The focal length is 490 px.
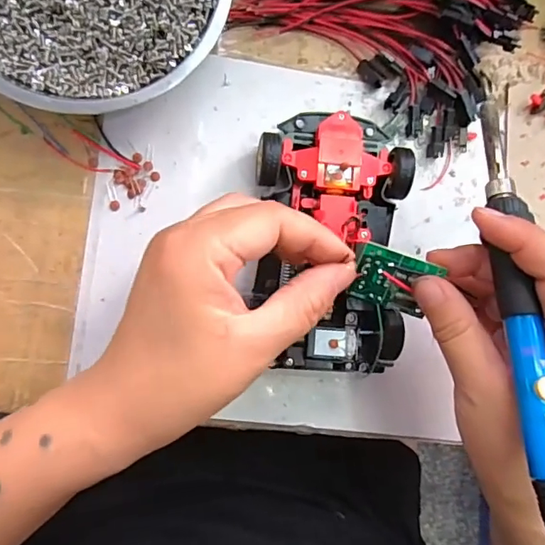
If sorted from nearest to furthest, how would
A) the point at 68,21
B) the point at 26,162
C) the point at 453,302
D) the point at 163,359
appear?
the point at 163,359
the point at 453,302
the point at 68,21
the point at 26,162

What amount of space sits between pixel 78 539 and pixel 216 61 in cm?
27.6

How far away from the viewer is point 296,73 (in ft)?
0.97

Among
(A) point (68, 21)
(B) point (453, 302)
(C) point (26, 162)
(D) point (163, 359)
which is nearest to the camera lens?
(D) point (163, 359)

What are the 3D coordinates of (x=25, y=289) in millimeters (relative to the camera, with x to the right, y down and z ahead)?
(-138, 9, 275)

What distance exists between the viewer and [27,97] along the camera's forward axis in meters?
0.23

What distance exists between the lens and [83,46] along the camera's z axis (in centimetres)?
24.5

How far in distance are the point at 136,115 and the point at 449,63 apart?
188 millimetres

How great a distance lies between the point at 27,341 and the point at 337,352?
0.17 meters

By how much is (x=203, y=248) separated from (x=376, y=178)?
0.441ft

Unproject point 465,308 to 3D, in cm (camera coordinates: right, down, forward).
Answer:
(8.5, 1.6, 21.8)

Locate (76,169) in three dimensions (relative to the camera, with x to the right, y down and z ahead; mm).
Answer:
(-111, -59, 279)

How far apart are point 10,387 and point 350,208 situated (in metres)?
0.21

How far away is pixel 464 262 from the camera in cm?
22.6

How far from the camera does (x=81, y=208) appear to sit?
11.02 inches

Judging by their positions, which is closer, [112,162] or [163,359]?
[163,359]

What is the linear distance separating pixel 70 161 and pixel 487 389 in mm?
245

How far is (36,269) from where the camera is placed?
0.28 metres

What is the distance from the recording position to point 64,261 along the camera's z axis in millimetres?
278

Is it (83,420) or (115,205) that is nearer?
(83,420)

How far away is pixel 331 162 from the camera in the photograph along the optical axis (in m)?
0.27

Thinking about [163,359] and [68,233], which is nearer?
[163,359]

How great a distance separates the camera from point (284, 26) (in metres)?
0.29
